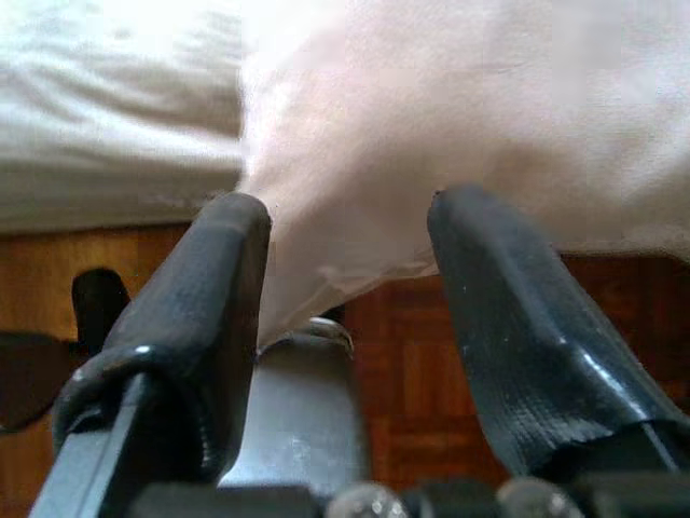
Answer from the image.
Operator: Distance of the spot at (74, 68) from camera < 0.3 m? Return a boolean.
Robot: true
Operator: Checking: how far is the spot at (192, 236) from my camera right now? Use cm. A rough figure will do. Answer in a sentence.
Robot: From where the picture was taken, the spot at (192, 236) is about 7 cm away.
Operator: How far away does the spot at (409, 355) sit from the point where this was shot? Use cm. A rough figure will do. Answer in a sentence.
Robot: From the lens, the spot at (409, 355) is about 72 cm away.
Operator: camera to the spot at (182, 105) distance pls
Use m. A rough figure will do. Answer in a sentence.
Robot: From the viewpoint of this photo, the spot at (182, 105) is 0.24 m away.
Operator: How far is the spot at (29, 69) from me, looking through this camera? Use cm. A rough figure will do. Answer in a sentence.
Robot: The distance between the lens and the spot at (29, 69) is 23 cm.
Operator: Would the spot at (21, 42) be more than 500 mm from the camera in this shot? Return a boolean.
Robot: false
